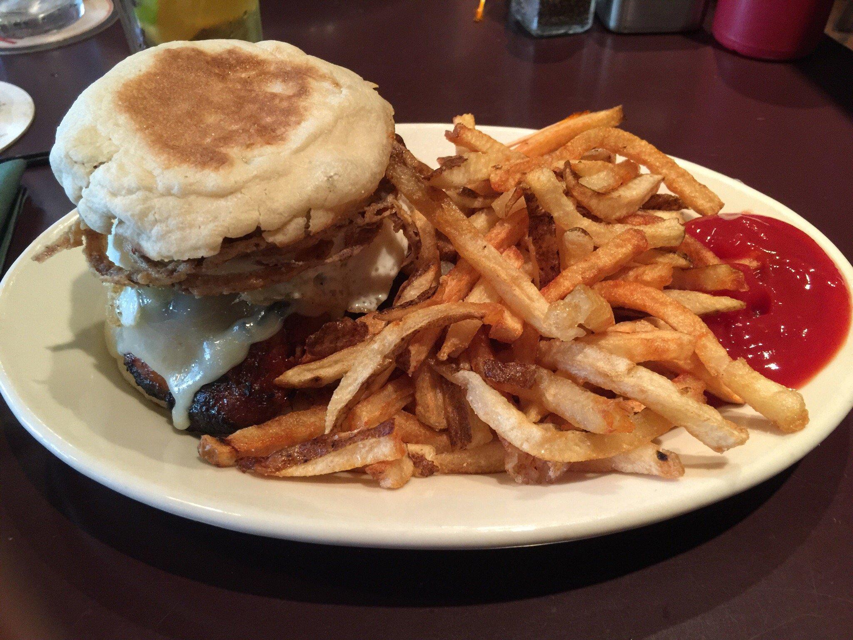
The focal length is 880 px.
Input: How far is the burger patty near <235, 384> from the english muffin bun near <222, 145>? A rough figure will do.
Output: That's roughly 0.07 meters.
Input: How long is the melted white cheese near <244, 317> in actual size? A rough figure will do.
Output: That's around 0.10 meters.
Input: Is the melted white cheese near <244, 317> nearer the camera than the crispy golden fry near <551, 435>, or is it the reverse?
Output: The crispy golden fry, by the look of it.
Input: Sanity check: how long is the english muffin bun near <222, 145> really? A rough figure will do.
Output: Probably 0.10 meters.
